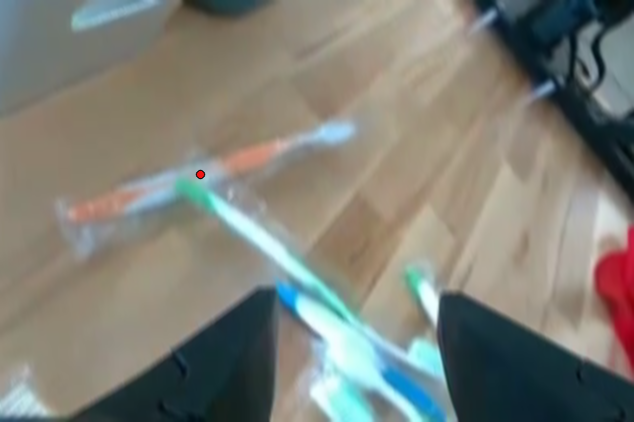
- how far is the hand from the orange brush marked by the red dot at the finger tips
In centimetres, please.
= 16.6
